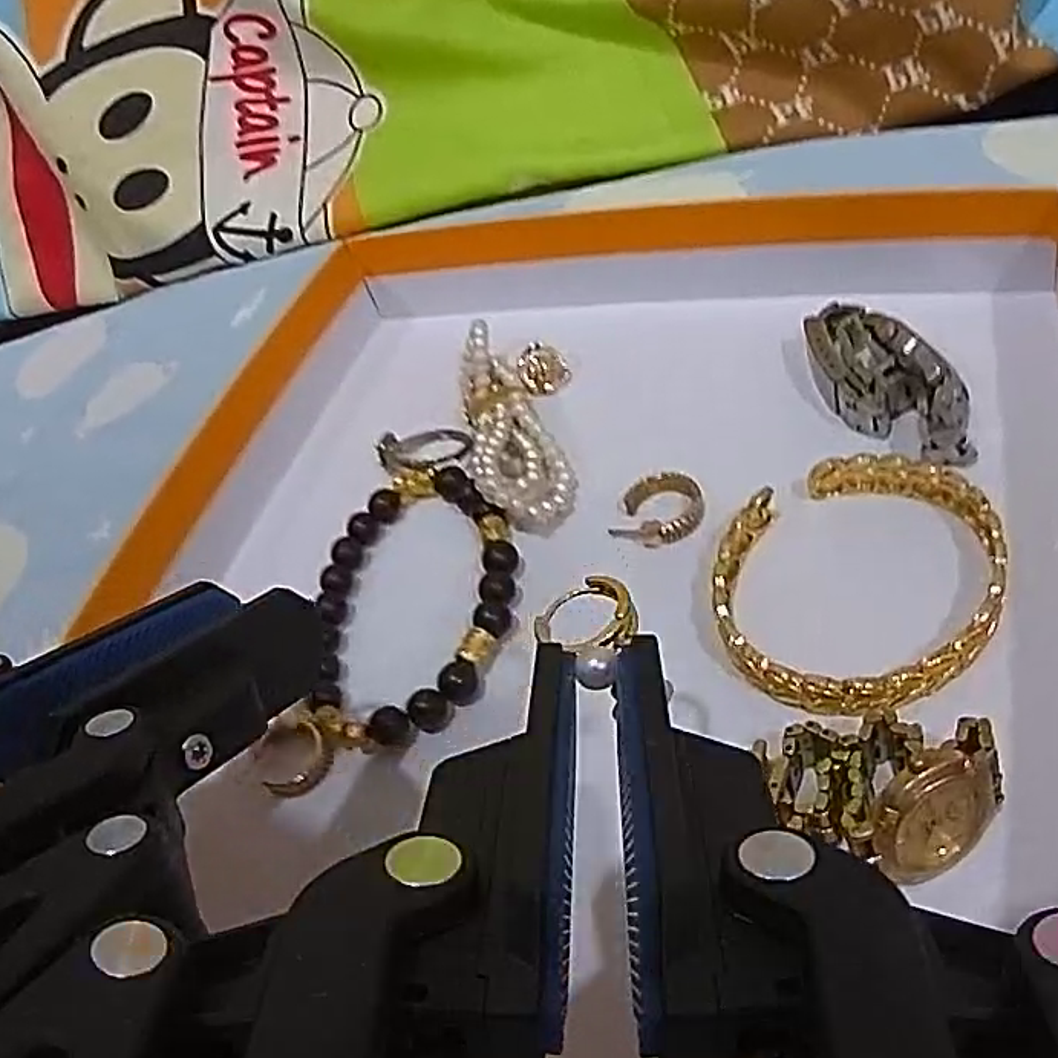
Would a line sliding down from the top of the photo reach the silver watch @ (x=884, y=363) before the gold watch @ (x=914, y=784)?
(1) no
(2) yes
2
Using a heat-style depth colormap where near is light and far is dark, would the silver watch @ (x=884, y=363) or the gold watch @ (x=914, y=784) be the darker patch? Choose the silver watch @ (x=884, y=363) or the gold watch @ (x=914, y=784).
(1) the silver watch
(2) the gold watch
1
